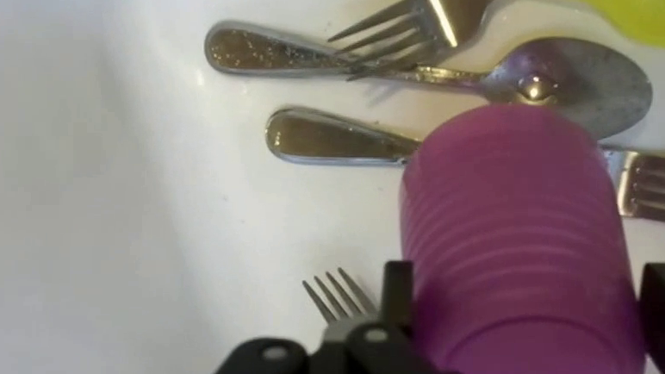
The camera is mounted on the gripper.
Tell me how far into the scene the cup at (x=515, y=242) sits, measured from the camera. around 14.9 cm
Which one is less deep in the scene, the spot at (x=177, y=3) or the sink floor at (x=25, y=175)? the sink floor at (x=25, y=175)
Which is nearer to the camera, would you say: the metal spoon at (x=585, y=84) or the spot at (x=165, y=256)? the metal spoon at (x=585, y=84)
